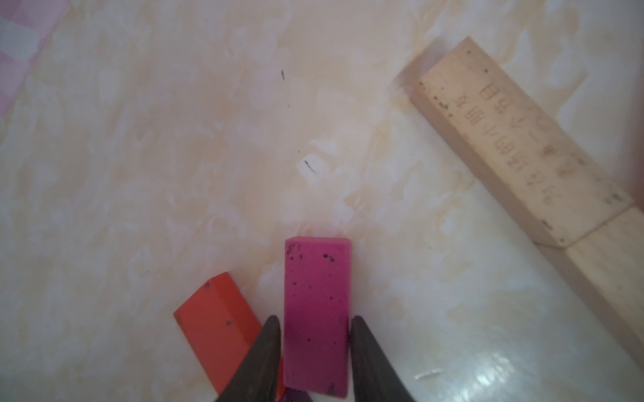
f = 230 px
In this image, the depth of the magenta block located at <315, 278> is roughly 3.8 in.
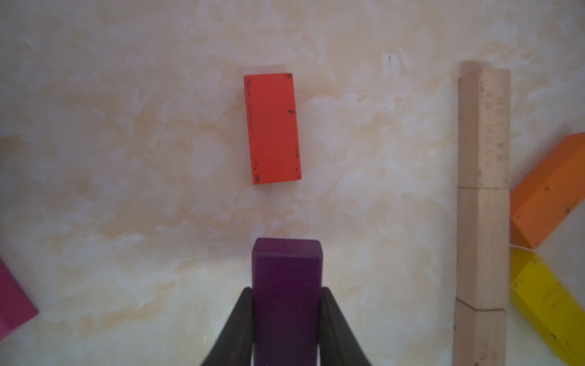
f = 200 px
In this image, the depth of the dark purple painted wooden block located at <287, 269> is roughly 3.2 in.
